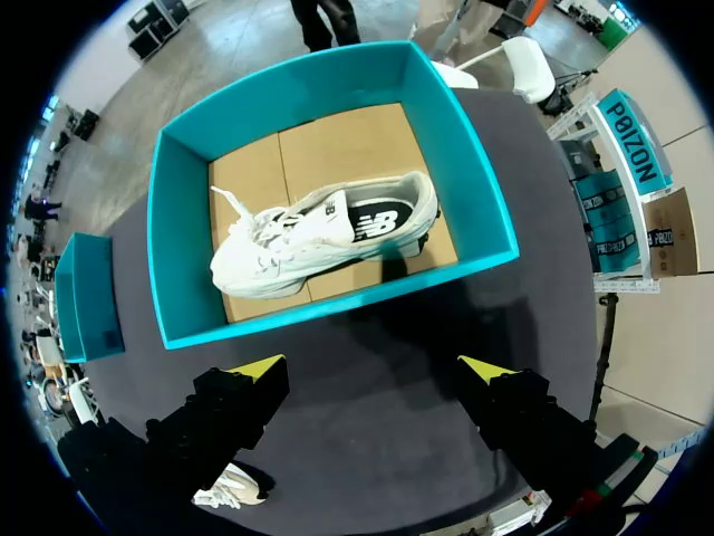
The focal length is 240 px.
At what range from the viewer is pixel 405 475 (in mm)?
307

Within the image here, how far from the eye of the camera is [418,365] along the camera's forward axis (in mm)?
314

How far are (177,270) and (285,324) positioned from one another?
0.612 feet

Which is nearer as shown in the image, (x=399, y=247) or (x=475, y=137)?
(x=475, y=137)

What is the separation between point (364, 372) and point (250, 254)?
8.55 inches

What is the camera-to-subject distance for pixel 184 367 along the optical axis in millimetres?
308

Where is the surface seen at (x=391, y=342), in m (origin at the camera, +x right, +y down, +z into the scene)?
(0.026, 0.093, 0.315)

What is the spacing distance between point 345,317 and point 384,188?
17.5cm

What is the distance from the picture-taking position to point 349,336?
0.314 meters

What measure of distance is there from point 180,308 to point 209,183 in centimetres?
22.8

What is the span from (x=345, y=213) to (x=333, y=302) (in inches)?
3.09

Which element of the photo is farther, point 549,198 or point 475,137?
point 549,198

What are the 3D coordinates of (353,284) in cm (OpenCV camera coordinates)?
(-2.6, 1.3, 31.4)

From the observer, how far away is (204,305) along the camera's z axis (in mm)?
264

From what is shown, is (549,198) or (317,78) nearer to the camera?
(317,78)

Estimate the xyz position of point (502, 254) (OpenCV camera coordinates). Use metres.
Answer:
(0.112, -0.018, 0.179)

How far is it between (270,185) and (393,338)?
0.945ft

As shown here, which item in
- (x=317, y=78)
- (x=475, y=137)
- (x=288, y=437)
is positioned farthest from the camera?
(x=288, y=437)

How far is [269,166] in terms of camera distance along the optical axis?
1.033ft

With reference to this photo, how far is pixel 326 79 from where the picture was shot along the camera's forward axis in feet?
0.766

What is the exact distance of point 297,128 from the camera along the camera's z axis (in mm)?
316

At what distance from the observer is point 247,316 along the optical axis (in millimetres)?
307

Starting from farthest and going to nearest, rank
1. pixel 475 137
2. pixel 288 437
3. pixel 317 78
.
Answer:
pixel 288 437
pixel 317 78
pixel 475 137
